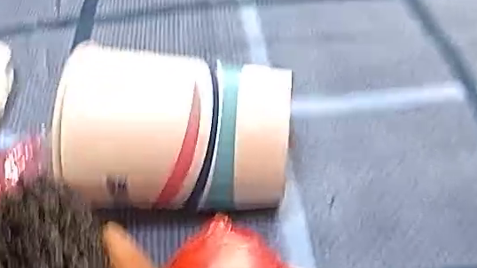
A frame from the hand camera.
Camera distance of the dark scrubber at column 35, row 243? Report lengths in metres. Depth: 0.15 m.
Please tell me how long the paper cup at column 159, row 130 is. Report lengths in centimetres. It comes to about 9 cm.
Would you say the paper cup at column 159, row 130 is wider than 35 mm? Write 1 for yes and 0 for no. 1
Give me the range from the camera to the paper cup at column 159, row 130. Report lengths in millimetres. Close to 197 mm.
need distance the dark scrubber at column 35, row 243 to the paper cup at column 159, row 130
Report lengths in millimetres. approx 68 mm
